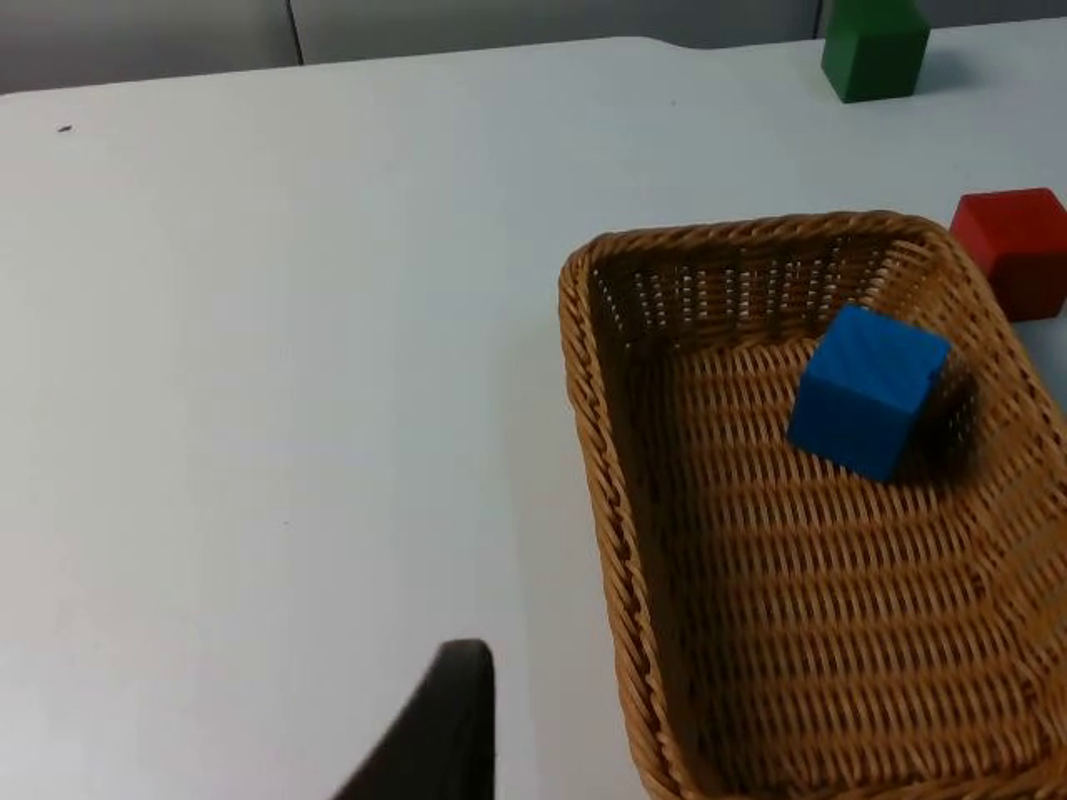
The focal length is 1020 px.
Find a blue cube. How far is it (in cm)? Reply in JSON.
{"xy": [867, 392], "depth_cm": 43.9}
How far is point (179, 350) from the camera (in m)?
0.558
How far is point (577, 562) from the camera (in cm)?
46.1
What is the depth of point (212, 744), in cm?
41.2
